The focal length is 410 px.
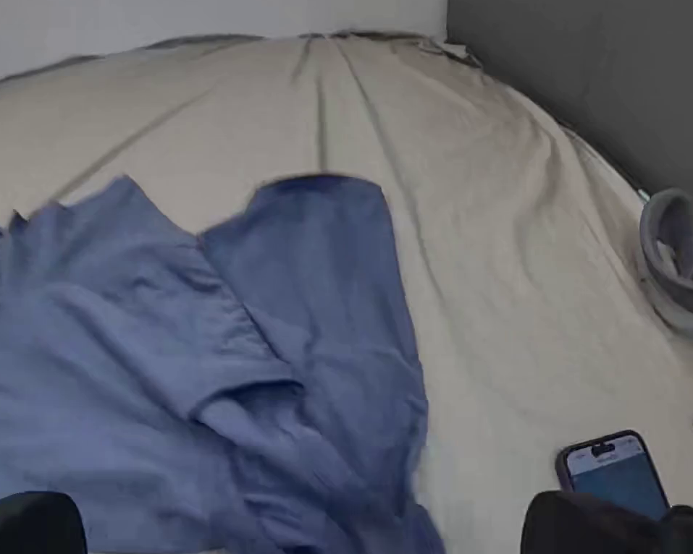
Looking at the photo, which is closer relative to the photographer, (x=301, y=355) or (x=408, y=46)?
(x=301, y=355)

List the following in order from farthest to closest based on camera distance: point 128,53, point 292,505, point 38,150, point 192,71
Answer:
point 128,53 > point 192,71 > point 38,150 > point 292,505

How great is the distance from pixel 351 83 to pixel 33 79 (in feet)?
3.258

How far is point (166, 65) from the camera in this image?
0.882 m

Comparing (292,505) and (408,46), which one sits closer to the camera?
(292,505)

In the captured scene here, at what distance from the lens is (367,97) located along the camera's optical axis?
0.698 metres

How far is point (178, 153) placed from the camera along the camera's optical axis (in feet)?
1.698

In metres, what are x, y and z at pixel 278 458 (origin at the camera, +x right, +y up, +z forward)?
(-0.038, -0.105, 0.221)

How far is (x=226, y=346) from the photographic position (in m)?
0.284

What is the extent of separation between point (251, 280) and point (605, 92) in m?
0.652

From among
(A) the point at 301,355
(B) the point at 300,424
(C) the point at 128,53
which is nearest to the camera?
(B) the point at 300,424

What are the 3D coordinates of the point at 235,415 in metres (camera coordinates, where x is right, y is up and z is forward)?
(-0.068, -0.086, 0.239)

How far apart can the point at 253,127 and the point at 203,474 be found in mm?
504

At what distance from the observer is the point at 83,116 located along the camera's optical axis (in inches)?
25.31

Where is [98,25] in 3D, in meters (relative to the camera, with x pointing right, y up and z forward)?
(-0.754, 0.822, 0.993)

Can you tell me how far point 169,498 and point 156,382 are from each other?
82mm

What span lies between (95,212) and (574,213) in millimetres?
573

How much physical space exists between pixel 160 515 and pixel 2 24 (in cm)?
156.8

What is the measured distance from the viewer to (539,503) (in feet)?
0.279

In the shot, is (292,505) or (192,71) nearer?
(292,505)

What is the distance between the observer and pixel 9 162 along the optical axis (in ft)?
1.699

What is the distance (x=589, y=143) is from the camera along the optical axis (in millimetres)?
638

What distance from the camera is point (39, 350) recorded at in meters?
0.274
